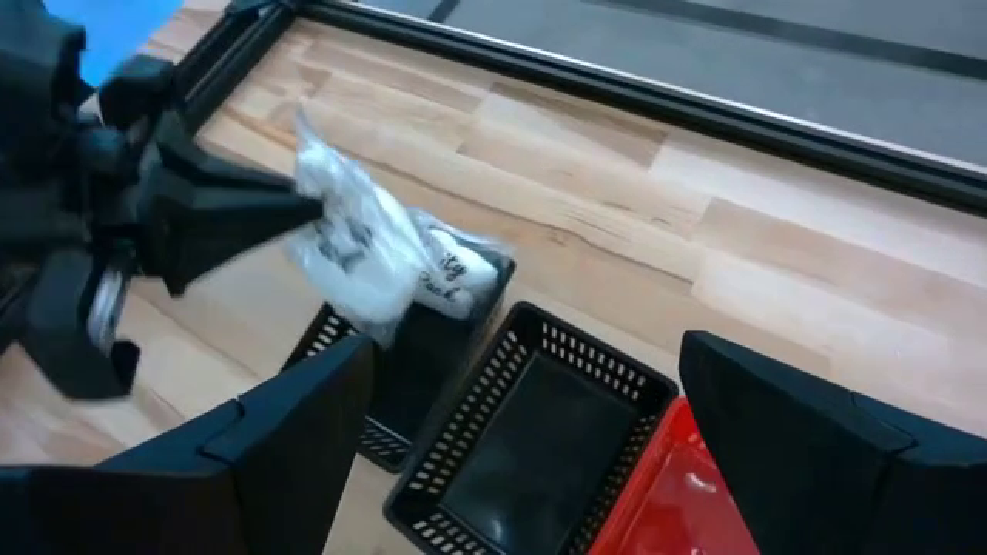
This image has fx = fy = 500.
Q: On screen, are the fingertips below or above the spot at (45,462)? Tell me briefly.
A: The fingertips appear above the spot at (45,462) in the frame.
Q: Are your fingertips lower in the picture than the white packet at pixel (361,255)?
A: Yes.
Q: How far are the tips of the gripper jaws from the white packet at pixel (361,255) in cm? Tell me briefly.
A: Looks like 17 centimetres.
